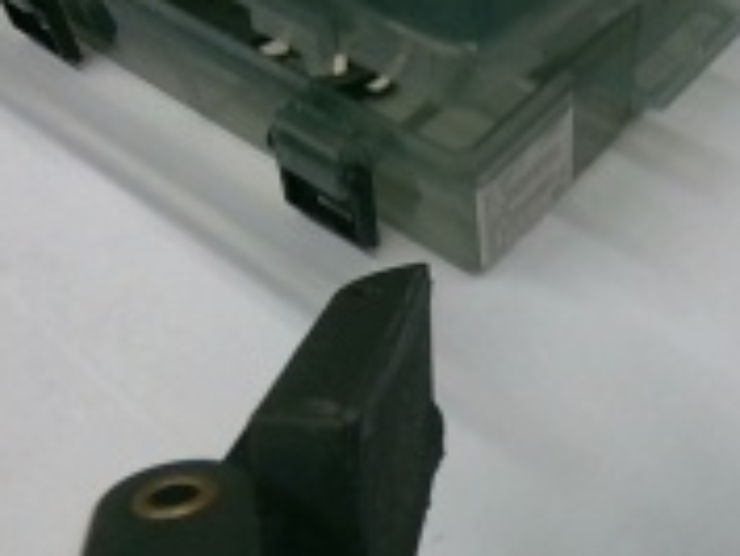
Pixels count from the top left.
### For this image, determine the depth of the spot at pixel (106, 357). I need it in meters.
Estimated at 0.215 m.

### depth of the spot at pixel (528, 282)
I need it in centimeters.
Close to 20.7 cm.

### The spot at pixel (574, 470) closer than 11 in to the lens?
yes

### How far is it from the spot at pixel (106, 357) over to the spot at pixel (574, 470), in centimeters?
Approximately 10.6 cm.

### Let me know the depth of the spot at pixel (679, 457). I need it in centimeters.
Somewhere near 17.3 cm.

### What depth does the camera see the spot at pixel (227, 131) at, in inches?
Around 10.1 in.

